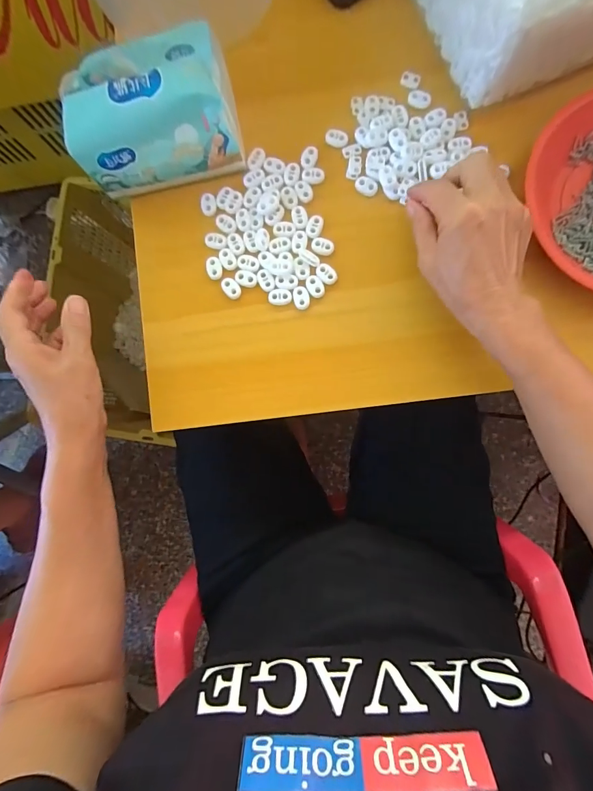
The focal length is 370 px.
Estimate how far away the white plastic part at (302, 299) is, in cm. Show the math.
Edge pixels: (301, 286), (301, 310)
Real size ~ 2.4 cm
Apparent size = 310 - 286 = 24 px
Depth = focal length * real size / apparent size = 370 * 2.4 / 24 = 37.0 cm
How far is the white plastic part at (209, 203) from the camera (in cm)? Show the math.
Edge pixels: (208, 193), (208, 217)
Real size ~ 2.4 cm
Apparent size = 217 - 193 = 24 px
Depth = focal length * real size / apparent size = 370 * 2.4 / 24 = 37.0 cm
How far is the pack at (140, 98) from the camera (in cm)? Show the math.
Edge pixels: (63, 135), (233, 96)
Real size ~ 16.0 cm
Apparent size = sqrt((233 - 63)**2 + (135 - 96)**2) = 174 px
Depth = focal length * real size / apparent size = 370 * 16.0 / 174 = 34.0 cm
